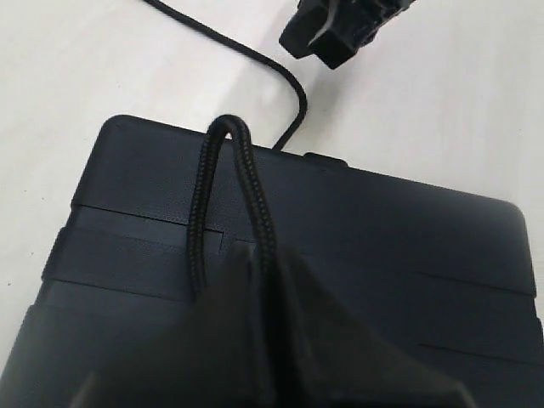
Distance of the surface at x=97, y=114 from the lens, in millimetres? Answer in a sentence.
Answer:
From the viewpoint of this photo, the surface at x=97, y=114 is 322 mm away.
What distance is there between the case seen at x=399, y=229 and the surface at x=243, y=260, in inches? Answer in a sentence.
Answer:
Going straight from the case seen at x=399, y=229 to the surface at x=243, y=260 covers 6 in.
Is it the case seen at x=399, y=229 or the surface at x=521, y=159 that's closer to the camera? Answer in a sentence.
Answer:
In the depth comparison of the case seen at x=399, y=229 and the surface at x=521, y=159, the closer one is the case seen at x=399, y=229.
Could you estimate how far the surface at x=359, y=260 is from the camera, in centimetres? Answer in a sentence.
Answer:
The depth of the surface at x=359, y=260 is 23 cm.
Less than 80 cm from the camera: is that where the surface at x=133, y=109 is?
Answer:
yes
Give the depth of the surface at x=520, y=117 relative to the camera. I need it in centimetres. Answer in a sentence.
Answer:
Seen from the camera, the surface at x=520, y=117 lies at a depth of 39 cm.
